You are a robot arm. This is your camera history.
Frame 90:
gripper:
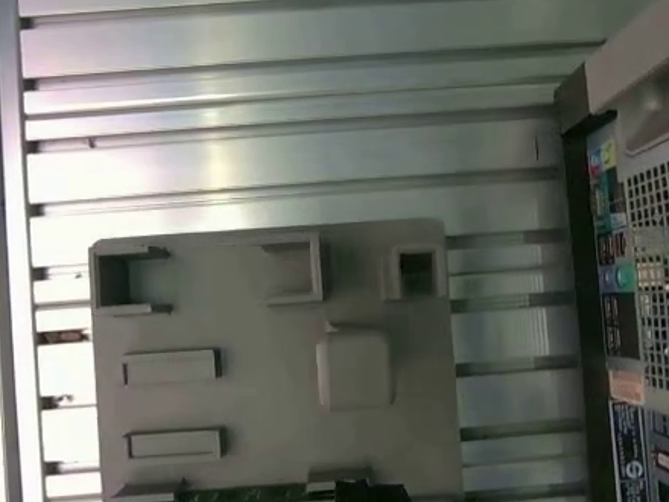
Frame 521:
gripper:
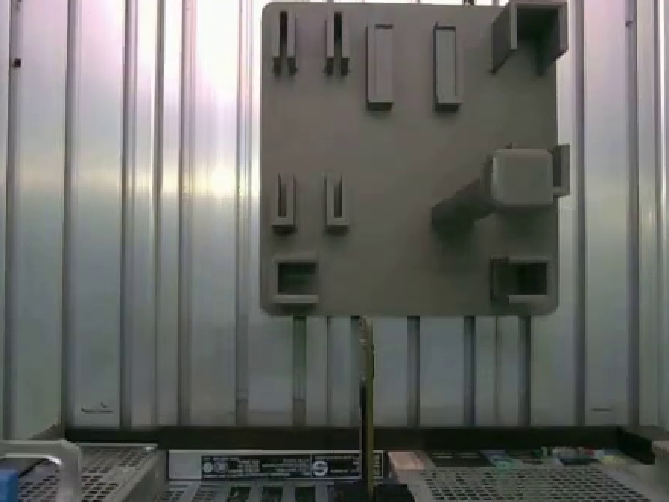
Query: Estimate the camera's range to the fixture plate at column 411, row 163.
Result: About 41.9cm
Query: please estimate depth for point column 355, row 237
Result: About 41.5cm
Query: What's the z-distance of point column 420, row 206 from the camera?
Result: About 41.8cm
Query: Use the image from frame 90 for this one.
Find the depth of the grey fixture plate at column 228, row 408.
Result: About 35.7cm
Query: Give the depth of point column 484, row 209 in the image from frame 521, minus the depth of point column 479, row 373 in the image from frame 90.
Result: -6.3cm
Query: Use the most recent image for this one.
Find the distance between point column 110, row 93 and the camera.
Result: About 42.3cm
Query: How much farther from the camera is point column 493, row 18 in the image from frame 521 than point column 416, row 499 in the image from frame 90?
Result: 7.3cm
